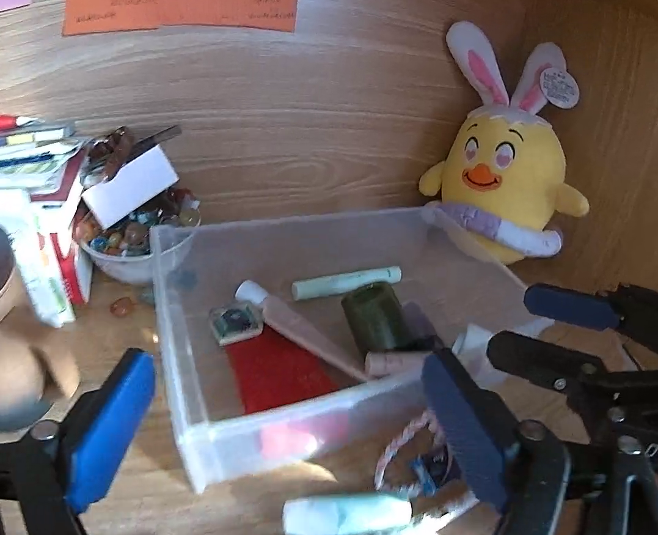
Prompt: Need depth of the surface at 549,287 from the camera. Answer in millimeters. No need to be exact. Just the number.
Response: 187

Prompt: Need the closer of the surface at 510,433 and the surface at 467,334 to the camera.
Response: surface at 510,433

Prompt: Camera distance of the surface at 554,84? Answer in millimeters. No need to be exact. Just the number.
Response: 344

Prompt: Out of the surface at 248,5 and the surface at 283,461, which is closer in?
Response: surface at 283,461

Prompt: Depth estimate for the surface at 144,268, please. Answer in millimeters. No need to be exact. Just the number.
Response: 261

Prompt: Please give distance of the surface at 510,433 from the surface at 144,268. Answer in millimeters. No need to be exact. Just the number.
Response: 264

Prompt: Tell me how far it is between the surface at 248,5 and the surface at 554,84. Answer in millimeters. No need to be exact. Just the number.
Response: 347

